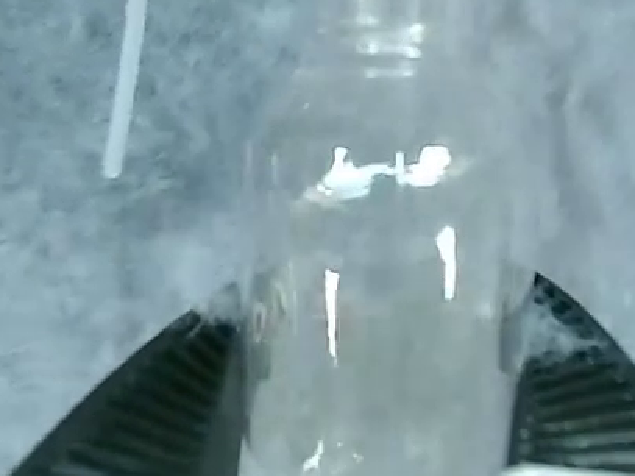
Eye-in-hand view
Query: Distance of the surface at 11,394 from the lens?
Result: 18 centimeters
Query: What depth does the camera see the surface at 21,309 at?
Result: 16 centimeters
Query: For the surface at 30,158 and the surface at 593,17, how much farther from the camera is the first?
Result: 2 centimeters
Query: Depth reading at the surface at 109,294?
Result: 16 centimeters
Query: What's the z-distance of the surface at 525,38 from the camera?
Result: 13 centimeters
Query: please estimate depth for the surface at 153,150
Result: 14 centimeters
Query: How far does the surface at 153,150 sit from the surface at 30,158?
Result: 3 centimeters
